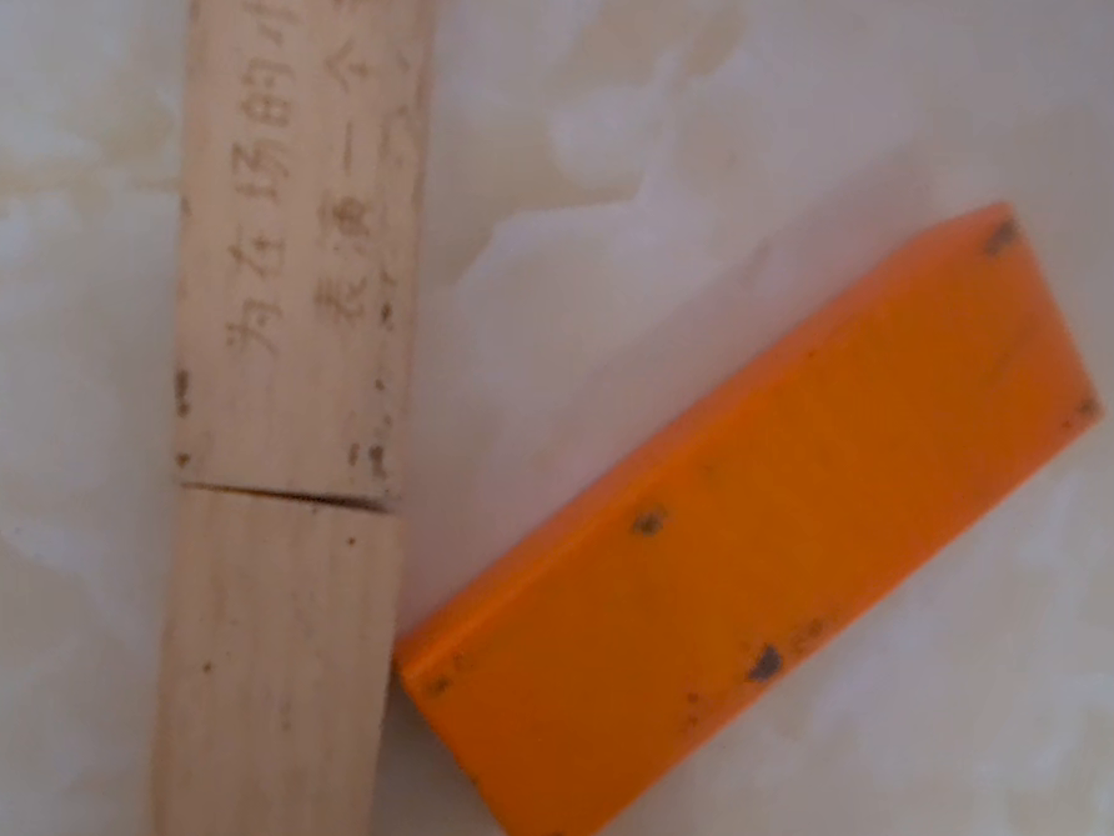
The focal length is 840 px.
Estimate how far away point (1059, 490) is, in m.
0.122
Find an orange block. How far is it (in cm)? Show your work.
Pixel: (857, 445)
Edges: (462, 765), (1047, 287)
Size in pixels = sqrt((1047 - 462)**2 + (765 - 287)**2) = 755 px
Physical size ~ 8.8 cm
Distance from the camera = focal length * physical size / size in pixels = 840 * 8.8 / 755 = 9.8 cm
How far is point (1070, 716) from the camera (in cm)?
12.6
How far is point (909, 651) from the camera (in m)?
0.120
